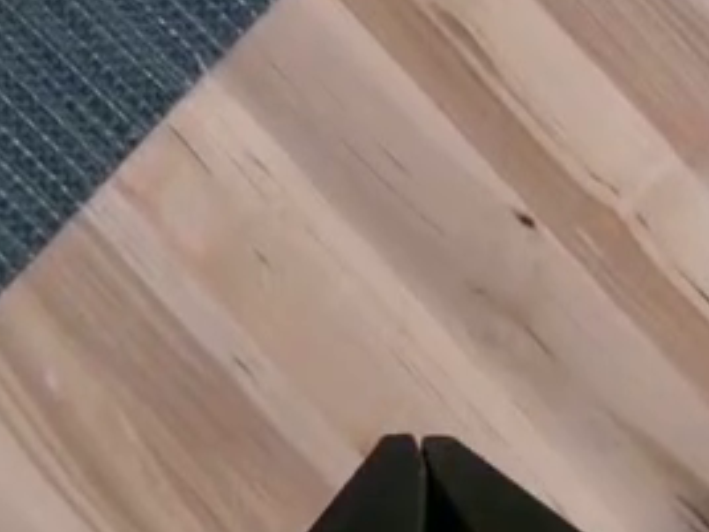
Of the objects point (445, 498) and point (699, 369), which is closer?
point (445, 498)

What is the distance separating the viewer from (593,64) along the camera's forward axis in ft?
0.865

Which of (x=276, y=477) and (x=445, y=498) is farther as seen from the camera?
(x=276, y=477)

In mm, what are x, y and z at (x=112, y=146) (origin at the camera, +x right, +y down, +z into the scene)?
(-74, -36, 265)

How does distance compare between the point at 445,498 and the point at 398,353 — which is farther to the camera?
the point at 398,353

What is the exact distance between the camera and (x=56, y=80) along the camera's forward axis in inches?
10.48

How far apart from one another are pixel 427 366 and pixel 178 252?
8.3 cm

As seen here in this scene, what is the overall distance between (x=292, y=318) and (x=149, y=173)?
0.205 ft

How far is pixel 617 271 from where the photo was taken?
0.855 ft

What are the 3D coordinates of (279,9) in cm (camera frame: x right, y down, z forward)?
(-2.3, -7.8, 26.6)

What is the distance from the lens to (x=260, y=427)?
260 mm

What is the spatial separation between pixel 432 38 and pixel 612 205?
0.074 m

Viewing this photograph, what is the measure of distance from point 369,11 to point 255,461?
0.141 m

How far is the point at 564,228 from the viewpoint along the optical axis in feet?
0.858

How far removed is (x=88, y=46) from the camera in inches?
10.50

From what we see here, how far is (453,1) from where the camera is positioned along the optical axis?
0.266m

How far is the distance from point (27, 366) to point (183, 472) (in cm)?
5.8

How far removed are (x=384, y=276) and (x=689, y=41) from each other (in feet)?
0.379

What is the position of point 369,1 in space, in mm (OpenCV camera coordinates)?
(4, -80, 266)

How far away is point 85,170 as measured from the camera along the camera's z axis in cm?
26.5

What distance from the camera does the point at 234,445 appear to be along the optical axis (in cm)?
25.9
